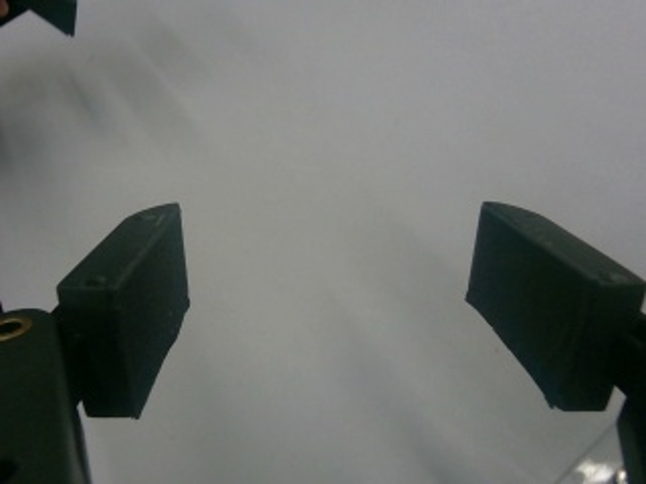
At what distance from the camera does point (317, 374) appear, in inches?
About 7.5 in.
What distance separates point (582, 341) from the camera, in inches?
Approximately 3.0 in.
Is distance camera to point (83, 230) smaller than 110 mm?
nope
